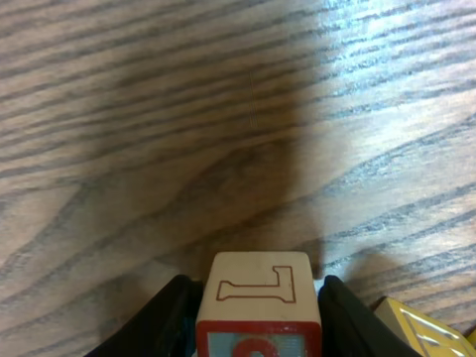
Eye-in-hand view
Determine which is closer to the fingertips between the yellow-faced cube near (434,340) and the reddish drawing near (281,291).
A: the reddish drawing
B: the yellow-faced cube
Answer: A
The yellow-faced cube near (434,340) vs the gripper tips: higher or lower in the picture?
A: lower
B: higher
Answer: A
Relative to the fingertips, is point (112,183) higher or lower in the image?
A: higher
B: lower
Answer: A
